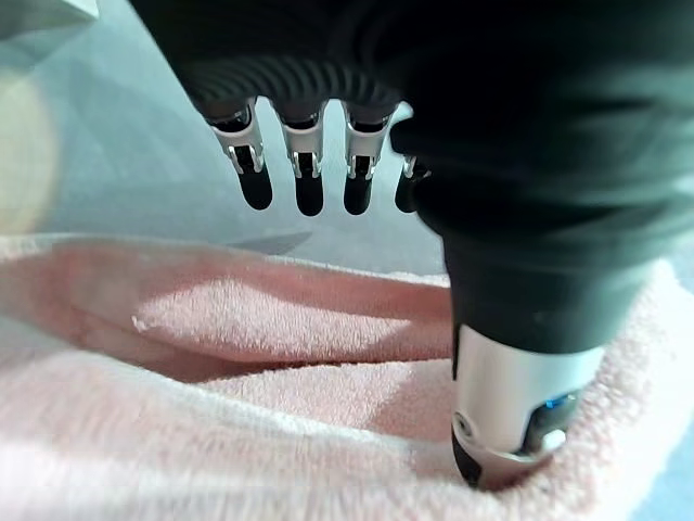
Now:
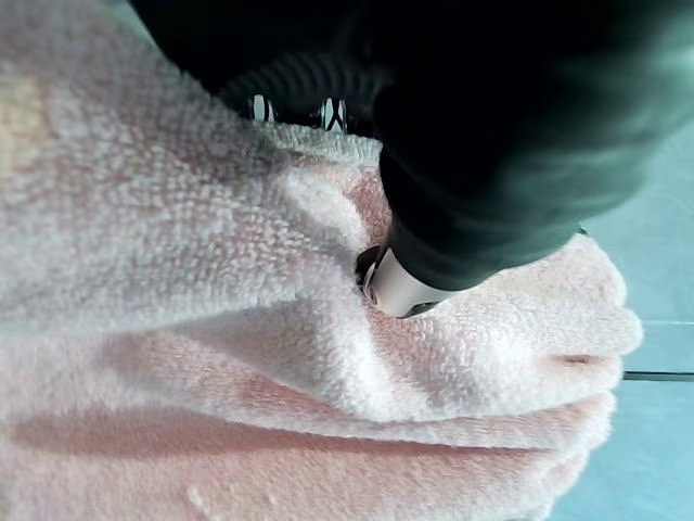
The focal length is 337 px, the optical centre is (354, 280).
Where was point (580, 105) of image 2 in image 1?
on the gripper
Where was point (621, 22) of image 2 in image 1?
on the gripper
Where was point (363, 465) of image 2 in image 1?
out of view
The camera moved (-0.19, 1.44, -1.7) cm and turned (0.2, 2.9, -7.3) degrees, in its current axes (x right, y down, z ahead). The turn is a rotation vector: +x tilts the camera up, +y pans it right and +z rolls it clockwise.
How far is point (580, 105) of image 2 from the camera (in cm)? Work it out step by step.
Match in image 1: it moves with the camera, so can't triangulate
Estimated depth ≈ 4.2 cm
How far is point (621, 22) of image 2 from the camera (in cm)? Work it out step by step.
Match in image 1: it moves with the camera, so can't triangulate
Estimated depth ≈ 3.5 cm
